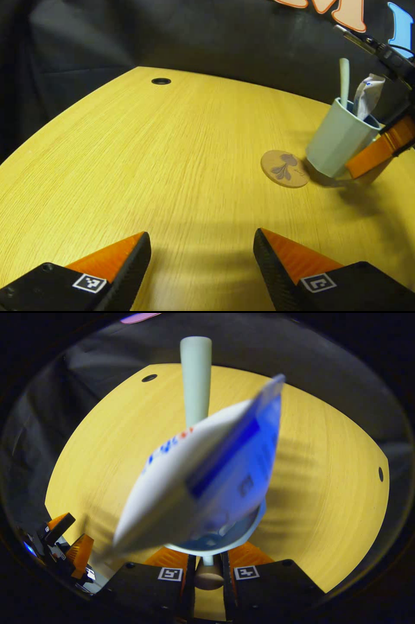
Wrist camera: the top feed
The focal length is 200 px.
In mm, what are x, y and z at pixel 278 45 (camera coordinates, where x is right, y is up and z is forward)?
(209, 368, 480)

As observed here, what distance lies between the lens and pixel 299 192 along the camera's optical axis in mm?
261

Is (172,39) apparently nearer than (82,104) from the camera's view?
No

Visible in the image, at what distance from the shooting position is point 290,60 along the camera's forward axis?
50.7 cm

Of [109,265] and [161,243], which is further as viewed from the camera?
[161,243]

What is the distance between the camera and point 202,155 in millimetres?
295

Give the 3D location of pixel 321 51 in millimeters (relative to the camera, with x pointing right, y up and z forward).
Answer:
(352, 361, 462)

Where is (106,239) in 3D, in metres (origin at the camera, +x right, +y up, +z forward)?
(-0.104, -0.099, 0.171)

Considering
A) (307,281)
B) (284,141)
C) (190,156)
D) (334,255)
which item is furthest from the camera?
(284,141)

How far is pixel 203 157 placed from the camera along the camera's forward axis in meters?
0.29

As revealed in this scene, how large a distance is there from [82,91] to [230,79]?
0.50 meters

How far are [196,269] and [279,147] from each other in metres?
0.27

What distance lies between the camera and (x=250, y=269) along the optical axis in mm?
168

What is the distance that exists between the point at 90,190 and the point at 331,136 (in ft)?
1.03

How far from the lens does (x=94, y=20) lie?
1.307ft

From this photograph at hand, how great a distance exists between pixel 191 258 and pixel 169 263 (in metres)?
0.02

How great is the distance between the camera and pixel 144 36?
0.49 m

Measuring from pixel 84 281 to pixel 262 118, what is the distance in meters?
0.42

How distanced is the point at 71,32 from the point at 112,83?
0.27 metres

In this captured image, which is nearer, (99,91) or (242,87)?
(99,91)

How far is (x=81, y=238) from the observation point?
0.537 ft

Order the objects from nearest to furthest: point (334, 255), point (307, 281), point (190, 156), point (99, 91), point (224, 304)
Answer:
point (307, 281)
point (224, 304)
point (334, 255)
point (190, 156)
point (99, 91)

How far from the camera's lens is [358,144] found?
0.20 m
